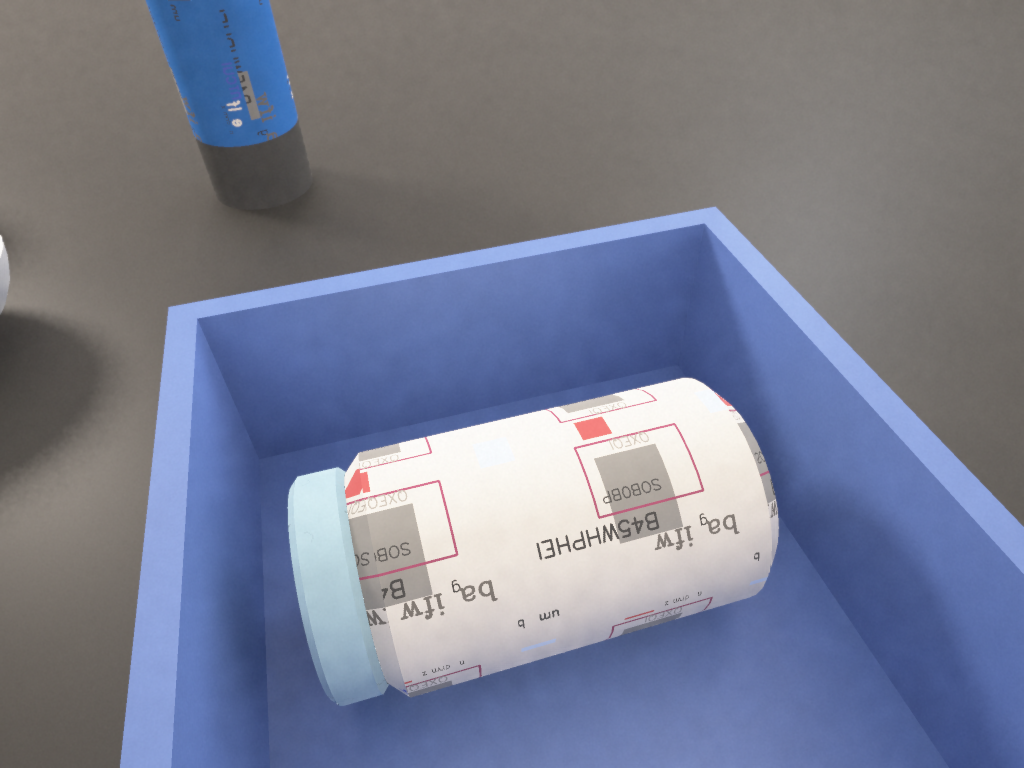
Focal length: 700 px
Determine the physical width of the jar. About 65 millimeters across.
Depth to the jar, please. Somewhere near 175 millimeters.
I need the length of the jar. Best guess, 125 millimeters.
